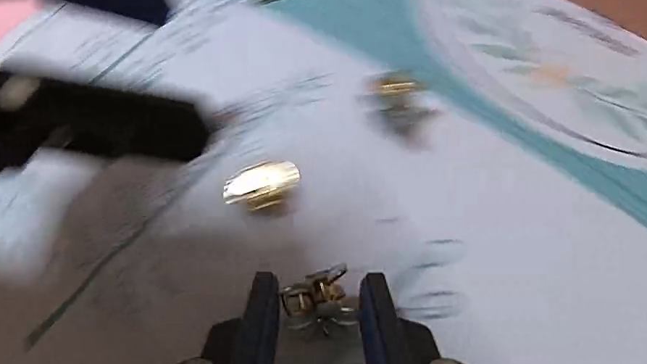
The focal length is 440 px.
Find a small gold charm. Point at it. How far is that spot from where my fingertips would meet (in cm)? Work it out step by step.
Where the fingertips would meet: pixel (322, 293), depth: about 12.9 cm
Small gold charm: pixel (262, 185), depth: about 15.7 cm
Ahead = object depth - fingertip depth = 15.7 - 12.9 = 2.8 cm
Right of the fingertips: about -2.1 cm
Down from the fingertips: about -3.1 cm
Straight-line distance = sqrt(ahead^2 + right^2 + down^2) = sqrt(2.8^2 + (-2.1)^2 + (-3.1)^2) = 4.7 cm
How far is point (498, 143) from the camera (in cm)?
15.9
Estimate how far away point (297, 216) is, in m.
0.153
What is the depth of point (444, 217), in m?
0.145
